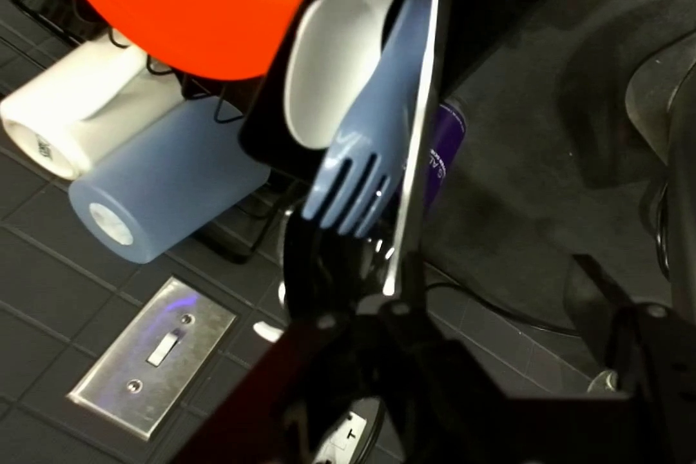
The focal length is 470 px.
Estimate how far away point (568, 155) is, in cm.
35.1
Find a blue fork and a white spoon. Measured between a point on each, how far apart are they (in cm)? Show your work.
Blue fork: at (362, 165), depth ~ 15.6 cm
White spoon: at (336, 49), depth ~ 15.6 cm
Offset in the image plane ~ 3.9 cm
Depth offset = 15.6 - 15.6 = 0.0 cm
Distance = sqrt(offset in the image plane**2 + depth offset**2) = sqrt(3.9**2 + 0.0**2) = 3.9 cm
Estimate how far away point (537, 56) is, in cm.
30.3
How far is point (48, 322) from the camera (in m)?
0.353
